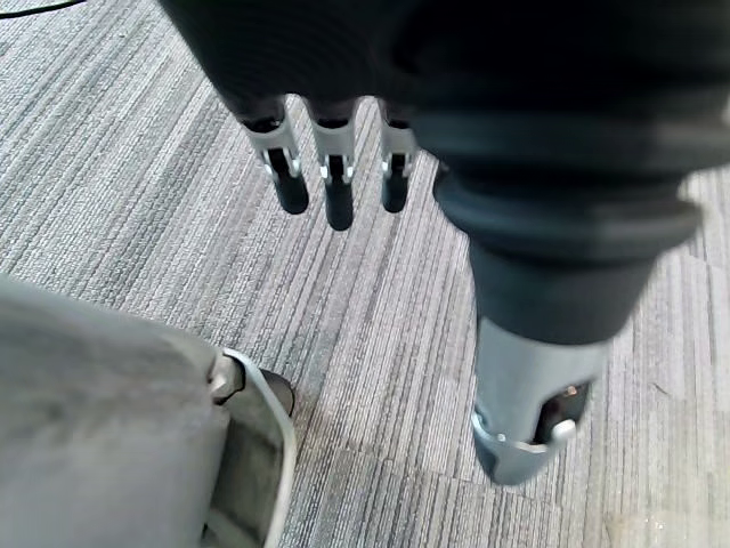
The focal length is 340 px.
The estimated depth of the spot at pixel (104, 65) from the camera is 0.444 m.
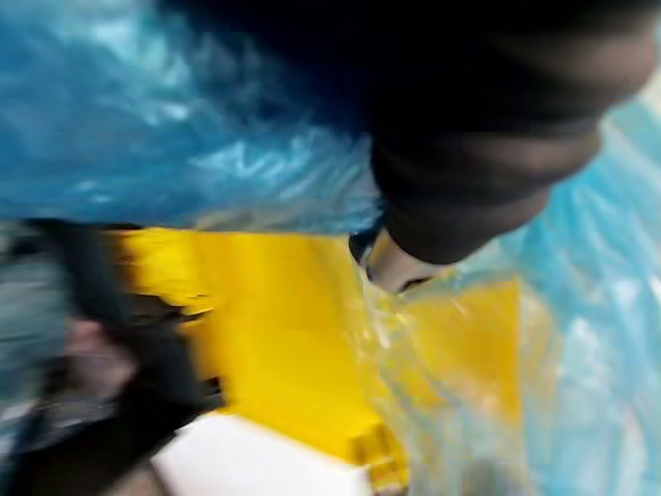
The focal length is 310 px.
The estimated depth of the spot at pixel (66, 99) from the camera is 0.057 m.
